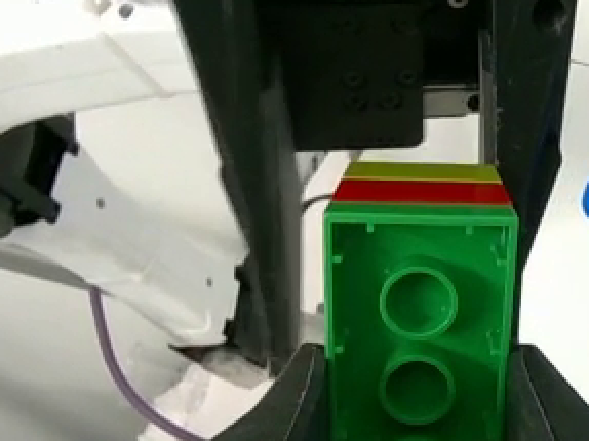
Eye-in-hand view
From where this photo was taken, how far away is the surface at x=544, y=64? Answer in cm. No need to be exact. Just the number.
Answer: 17
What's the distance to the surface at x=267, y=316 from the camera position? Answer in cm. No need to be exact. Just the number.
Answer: 19
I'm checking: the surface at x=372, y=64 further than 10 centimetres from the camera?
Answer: yep
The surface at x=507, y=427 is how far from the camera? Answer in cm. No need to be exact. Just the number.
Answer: 13
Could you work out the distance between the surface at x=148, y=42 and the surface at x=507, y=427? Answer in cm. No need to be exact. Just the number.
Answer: 26
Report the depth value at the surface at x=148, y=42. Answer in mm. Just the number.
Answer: 352
